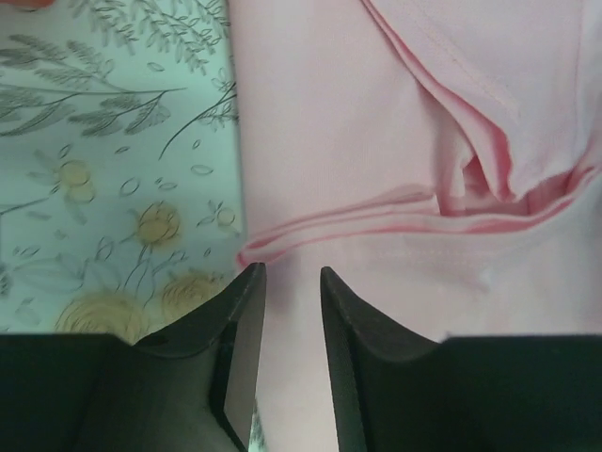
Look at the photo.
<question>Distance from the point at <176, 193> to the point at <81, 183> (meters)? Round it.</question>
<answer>About 0.04 m.</answer>
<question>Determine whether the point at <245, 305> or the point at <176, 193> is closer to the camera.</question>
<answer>The point at <245, 305>.</answer>
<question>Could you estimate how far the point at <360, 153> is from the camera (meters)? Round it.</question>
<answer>About 0.18 m.</answer>
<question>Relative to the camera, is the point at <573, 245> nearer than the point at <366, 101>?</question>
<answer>No.</answer>
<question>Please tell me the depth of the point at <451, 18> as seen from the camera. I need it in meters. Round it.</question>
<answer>About 0.17 m.</answer>
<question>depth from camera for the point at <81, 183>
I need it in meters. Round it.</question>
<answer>About 0.15 m.</answer>
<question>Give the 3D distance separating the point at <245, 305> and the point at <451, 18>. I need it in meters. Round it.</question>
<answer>About 0.17 m.</answer>
